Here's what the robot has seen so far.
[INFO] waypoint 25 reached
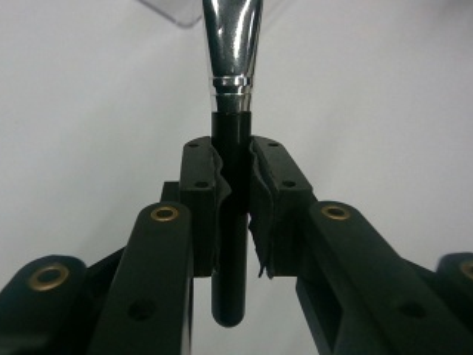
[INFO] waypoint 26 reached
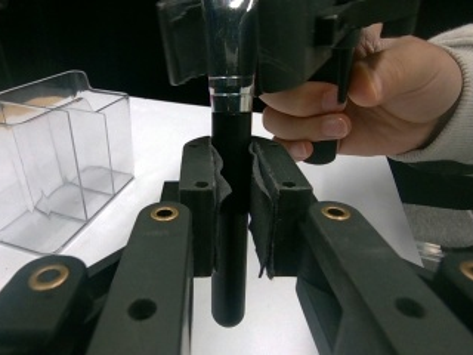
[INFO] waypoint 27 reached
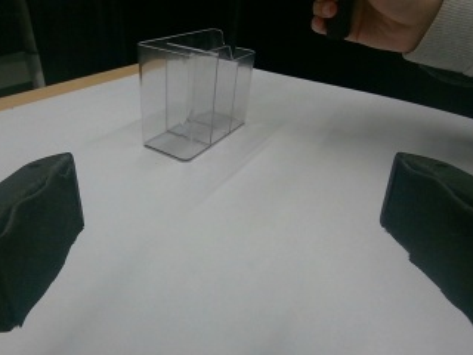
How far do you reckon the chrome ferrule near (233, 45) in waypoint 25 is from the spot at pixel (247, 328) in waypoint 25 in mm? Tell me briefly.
Roughly 147 mm in a straight line.

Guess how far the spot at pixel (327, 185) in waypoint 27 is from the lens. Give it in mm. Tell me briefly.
Approximately 311 mm.

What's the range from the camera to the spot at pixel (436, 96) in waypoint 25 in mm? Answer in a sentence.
The spot at pixel (436, 96) in waypoint 25 sits about 259 mm away.

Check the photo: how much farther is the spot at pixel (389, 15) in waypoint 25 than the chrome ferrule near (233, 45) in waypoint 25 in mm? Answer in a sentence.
My estimate is 201 mm.

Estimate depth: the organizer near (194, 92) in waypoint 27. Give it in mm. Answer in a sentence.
That's 281 mm.

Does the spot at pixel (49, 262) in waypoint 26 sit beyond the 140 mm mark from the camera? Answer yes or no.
No

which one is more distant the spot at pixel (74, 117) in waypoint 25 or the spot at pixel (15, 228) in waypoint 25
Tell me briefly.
Probably the spot at pixel (74, 117) in waypoint 25.

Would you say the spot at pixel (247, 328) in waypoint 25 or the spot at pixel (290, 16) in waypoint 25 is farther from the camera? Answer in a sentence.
The farther one is the spot at pixel (290, 16) in waypoint 25.

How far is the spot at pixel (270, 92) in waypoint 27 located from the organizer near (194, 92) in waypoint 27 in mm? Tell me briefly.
approx 261 mm

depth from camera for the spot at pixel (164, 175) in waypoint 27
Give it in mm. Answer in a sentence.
I'd estimate 293 mm.

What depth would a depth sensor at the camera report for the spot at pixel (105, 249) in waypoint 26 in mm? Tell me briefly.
Around 236 mm.

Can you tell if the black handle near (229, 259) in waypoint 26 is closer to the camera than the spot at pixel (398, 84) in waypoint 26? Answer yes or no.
Yes

